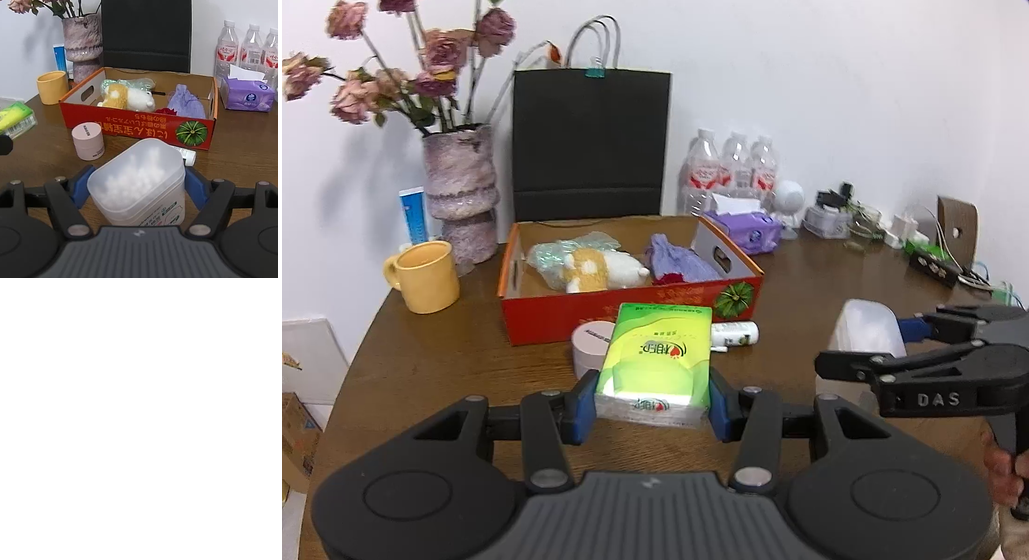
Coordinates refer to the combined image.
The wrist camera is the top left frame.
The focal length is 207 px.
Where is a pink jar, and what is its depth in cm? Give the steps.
Location: (88, 142)
Endpoints: (84, 122), (92, 160)
Span in pixels = √((92 - 84)² + (160 - 122)²) = 39 px
Physical span ≈ 7.2 cm
Depth = focal length × physical span / span in pixels = 207 × 7.2 / 39 = 38.2 cm
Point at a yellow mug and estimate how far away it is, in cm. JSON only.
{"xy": [52, 87], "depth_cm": 55.7}
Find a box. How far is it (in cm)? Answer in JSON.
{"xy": [140, 127], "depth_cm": 40.0}
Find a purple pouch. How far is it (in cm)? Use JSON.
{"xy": [186, 102], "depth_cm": 50.3}
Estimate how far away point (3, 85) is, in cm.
100.0
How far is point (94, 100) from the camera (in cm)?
57.6
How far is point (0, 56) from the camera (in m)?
0.893
